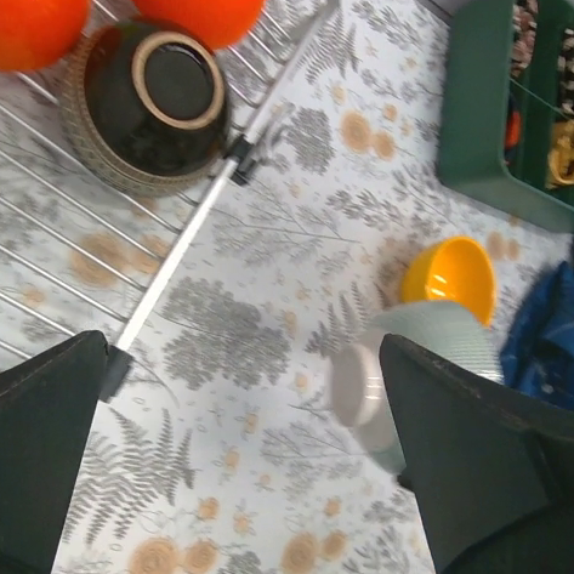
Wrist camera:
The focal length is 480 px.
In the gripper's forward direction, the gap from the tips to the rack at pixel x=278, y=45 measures 36 cm.
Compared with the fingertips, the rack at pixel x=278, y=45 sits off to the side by 3 cm right.
